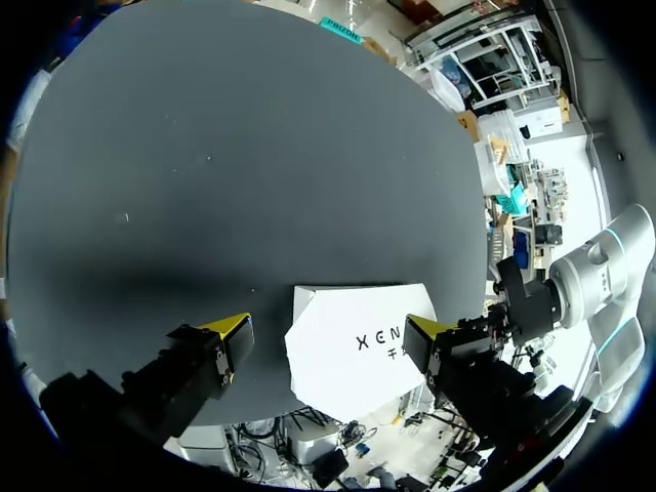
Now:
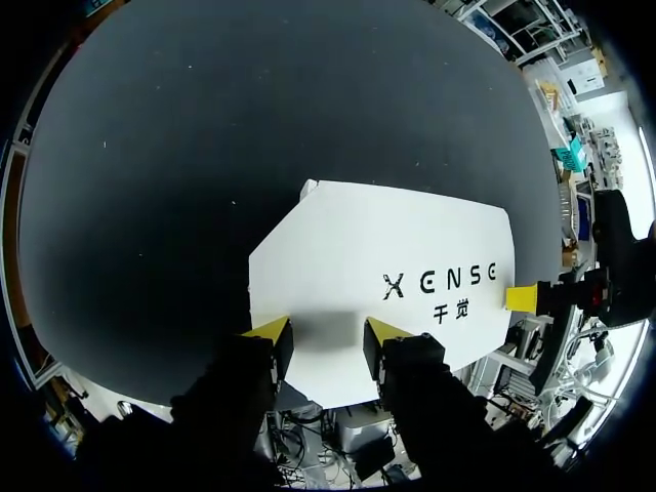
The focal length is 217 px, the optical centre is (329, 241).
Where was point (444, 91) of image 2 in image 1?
[396, 191]
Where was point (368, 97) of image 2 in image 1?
[340, 210]
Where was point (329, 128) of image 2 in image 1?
[313, 238]
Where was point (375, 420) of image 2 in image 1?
[324, 434]
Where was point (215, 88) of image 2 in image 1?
[233, 192]
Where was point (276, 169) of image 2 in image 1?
[280, 269]
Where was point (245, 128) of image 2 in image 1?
[259, 236]
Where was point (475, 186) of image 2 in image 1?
[405, 265]
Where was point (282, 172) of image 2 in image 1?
[283, 271]
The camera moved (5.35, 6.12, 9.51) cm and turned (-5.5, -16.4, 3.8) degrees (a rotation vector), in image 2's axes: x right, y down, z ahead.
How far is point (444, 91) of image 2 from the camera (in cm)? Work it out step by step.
In image 1: (396, 191)
Lens distortion: too large to triangulate
Estimated depth ≈ 19.3 cm
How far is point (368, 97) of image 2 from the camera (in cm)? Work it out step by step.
In image 1: (340, 210)
Lens distortion: too large to triangulate
Estimated depth ≈ 16.5 cm
